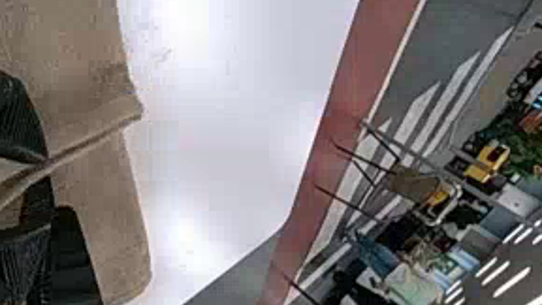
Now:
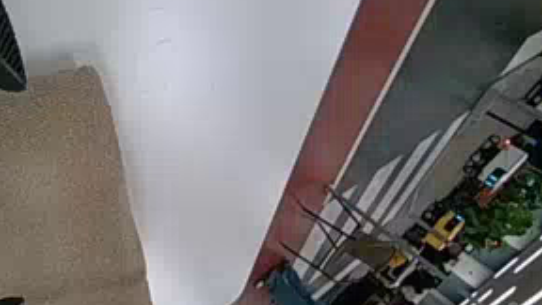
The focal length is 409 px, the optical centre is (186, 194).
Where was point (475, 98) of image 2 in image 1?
[521, 10]
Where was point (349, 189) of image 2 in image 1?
[384, 122]
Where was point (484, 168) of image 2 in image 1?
[531, 89]
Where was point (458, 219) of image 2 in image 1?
[502, 148]
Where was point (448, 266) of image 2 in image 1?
[492, 199]
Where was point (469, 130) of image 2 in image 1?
[514, 47]
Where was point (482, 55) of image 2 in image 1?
out of view
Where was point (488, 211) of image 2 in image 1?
[536, 137]
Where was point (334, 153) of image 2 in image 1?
[366, 83]
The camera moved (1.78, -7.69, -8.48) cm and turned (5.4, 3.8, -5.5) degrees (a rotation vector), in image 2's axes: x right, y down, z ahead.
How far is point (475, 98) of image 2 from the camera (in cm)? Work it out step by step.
Same point in image 1: (521, 10)
Lens distortion: small
With the camera's turn undone = (521, 10) rotated by (-5.4, -3.8, 5.5) degrees = (481, 91)
Shift in y = 91 − 98 = -7 px, too small to triangulate
Depth ≈ 504.0 cm
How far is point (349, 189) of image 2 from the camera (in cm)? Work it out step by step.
Same point in image 1: (384, 122)
Lens distortion: small
With the camera's turn undone = (384, 122) rotated by (-5.4, -3.8, 5.5) degrees = (354, 180)
Shift in y = 180 − 189 = -9 px, too small to triangulate
Depth ≈ 395.1 cm
